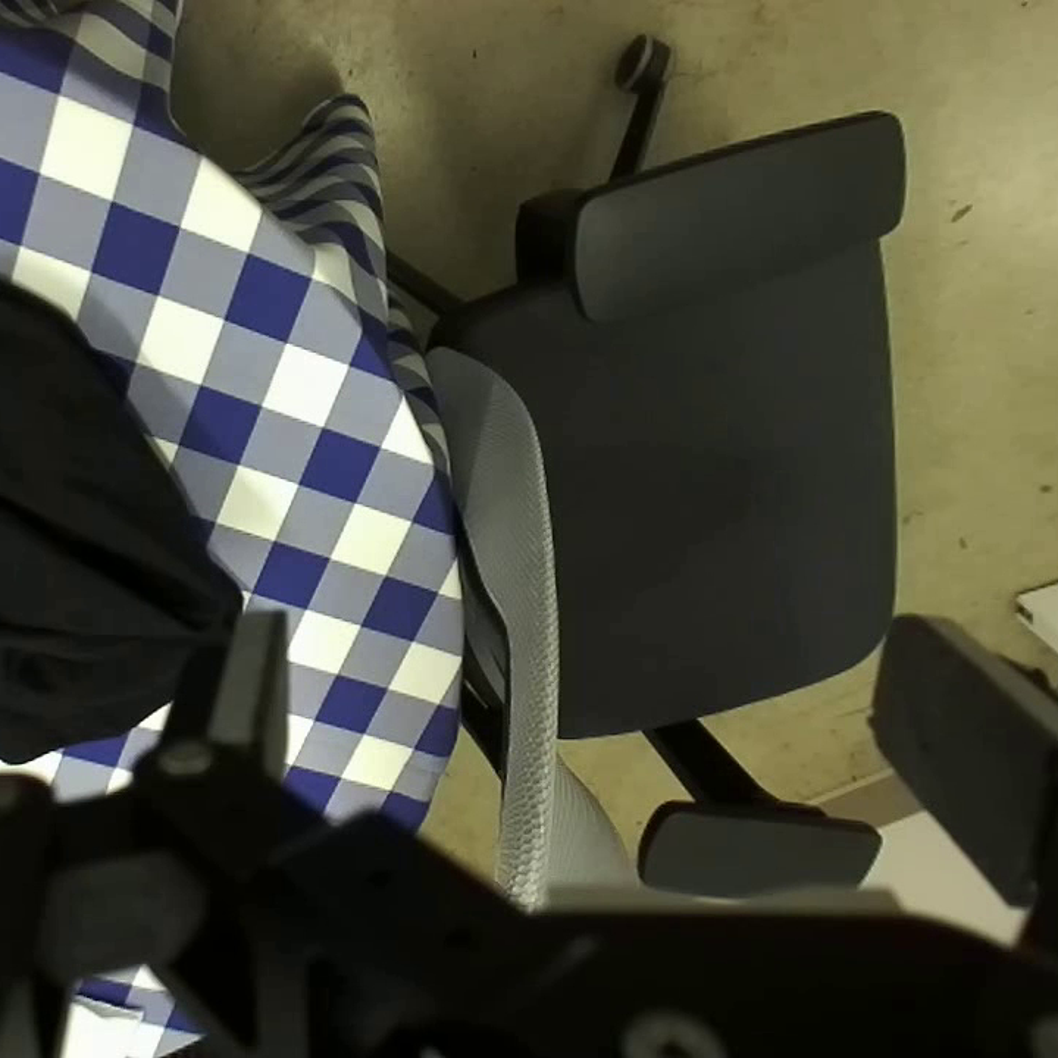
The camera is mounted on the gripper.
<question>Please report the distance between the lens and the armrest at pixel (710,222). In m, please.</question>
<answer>0.819 meters</answer>
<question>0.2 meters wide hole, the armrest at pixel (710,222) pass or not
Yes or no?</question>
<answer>yes</answer>
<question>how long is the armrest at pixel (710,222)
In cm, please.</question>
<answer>27.4 centimeters</answer>
